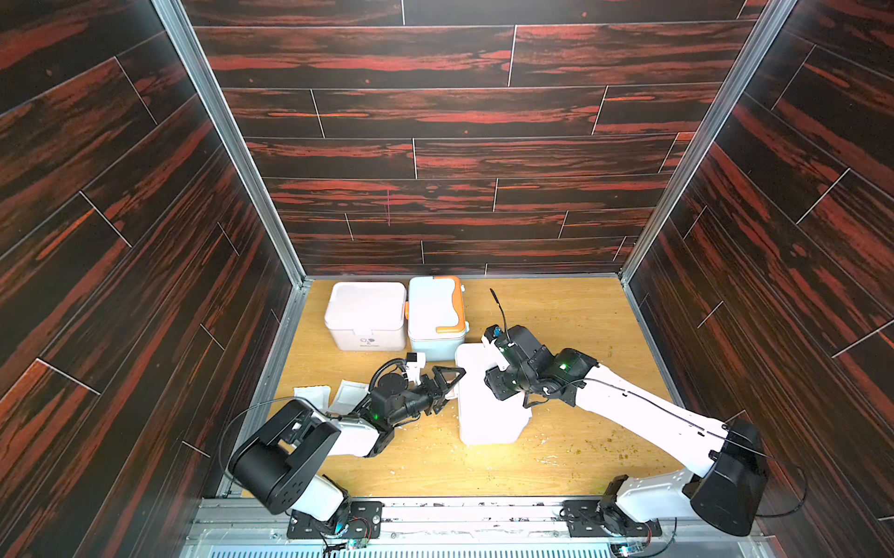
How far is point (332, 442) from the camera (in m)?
0.48
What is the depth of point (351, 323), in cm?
93.7
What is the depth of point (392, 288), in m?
1.00
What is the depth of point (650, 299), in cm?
112.3
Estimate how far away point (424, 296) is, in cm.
97.1
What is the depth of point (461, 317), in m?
0.92
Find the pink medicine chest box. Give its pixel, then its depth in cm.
(360, 316), 93.1 cm
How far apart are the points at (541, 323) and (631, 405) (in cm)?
62.9
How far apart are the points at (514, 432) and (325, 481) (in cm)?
43.3
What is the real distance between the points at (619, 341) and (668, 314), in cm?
15.8
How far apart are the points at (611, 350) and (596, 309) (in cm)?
16.1
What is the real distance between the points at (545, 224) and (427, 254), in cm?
39.6
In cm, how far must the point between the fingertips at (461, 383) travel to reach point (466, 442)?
15.6
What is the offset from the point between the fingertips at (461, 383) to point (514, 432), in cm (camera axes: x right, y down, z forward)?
12.7, 11.4, -1.4
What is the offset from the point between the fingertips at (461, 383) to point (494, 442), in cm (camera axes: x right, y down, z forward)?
8.4, 15.4, 2.9
